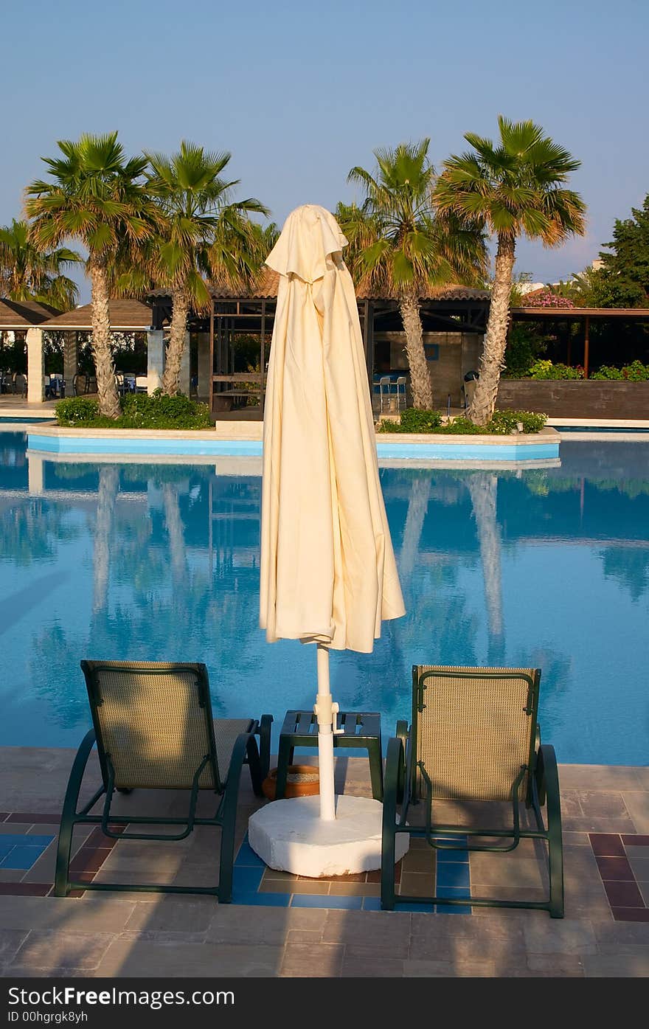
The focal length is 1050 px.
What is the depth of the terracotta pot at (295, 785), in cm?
477.7
